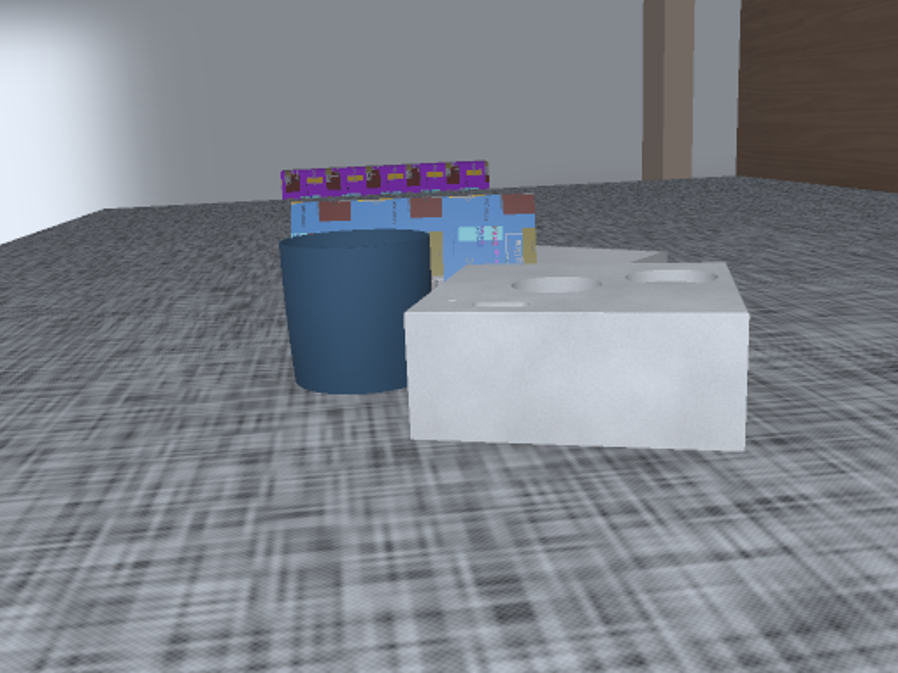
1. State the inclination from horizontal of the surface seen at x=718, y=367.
Around 90°
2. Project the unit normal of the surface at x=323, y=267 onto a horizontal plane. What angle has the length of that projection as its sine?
Around 90°
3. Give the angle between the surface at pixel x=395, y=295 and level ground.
Around 89°
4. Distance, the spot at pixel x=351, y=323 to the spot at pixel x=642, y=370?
Around 12.9 centimetres
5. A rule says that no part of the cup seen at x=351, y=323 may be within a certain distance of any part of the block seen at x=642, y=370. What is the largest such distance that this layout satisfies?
Around 1.1 centimetres
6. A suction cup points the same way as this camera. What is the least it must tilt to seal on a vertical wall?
Around 13°
